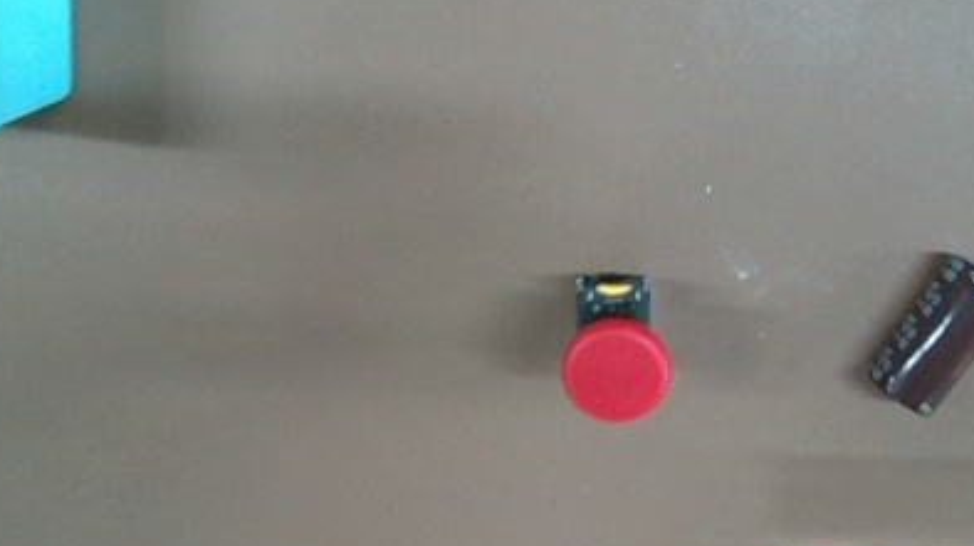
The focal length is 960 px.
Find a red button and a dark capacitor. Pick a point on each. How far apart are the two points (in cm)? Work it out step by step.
Red button: at (616, 369), depth ≈ 33.7 cm
Dark capacitor: at (967, 300), depth ≈ 36.9 cm
Difference across the image ≈ 14.3 cm
Depth difference = 36.9 - 33.7 = 3.2 cm
Distance = sqrt(difference across the image^2 + depth difference^2) = sqrt(14.3^2 + 3.2^2) = 14.7 cm
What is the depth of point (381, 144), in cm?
39.6
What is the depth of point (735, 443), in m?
0.42
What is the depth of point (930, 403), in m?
0.38
